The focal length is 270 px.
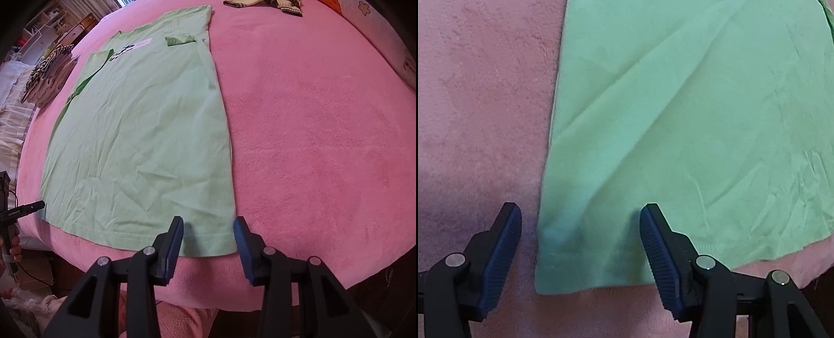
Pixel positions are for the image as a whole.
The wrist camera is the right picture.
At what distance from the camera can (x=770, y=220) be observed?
8.05 inches

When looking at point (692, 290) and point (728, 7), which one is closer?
point (692, 290)

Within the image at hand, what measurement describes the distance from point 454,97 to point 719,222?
0.18 metres

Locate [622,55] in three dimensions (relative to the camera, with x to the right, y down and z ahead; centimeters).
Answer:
(-0.1, -6.2, 13.8)

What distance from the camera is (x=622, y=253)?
5.72 inches

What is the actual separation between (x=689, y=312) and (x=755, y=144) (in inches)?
6.08

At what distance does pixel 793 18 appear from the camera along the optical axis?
0.670 feet

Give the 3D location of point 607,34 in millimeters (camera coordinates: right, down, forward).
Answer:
(-8, -73, 133)

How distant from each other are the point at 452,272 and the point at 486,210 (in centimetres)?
5.2

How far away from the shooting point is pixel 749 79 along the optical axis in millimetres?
183

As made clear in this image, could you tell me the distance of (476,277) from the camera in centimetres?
6.7

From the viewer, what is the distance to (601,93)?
5.27 inches

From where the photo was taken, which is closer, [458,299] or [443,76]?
[458,299]

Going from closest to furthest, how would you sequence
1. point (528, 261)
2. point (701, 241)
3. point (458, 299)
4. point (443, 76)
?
point (458, 299) → point (443, 76) → point (528, 261) → point (701, 241)

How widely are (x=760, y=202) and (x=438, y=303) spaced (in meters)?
0.21

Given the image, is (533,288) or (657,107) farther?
(657,107)

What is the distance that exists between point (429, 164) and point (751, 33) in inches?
9.45

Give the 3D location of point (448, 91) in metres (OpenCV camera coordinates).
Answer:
(-0.081, -0.035, 0.100)

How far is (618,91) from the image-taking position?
137 millimetres

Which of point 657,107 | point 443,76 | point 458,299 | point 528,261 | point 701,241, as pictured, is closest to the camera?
point 458,299

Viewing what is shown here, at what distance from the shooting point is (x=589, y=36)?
0.13 metres

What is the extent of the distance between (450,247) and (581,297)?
77 mm

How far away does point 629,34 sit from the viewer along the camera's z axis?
139 millimetres
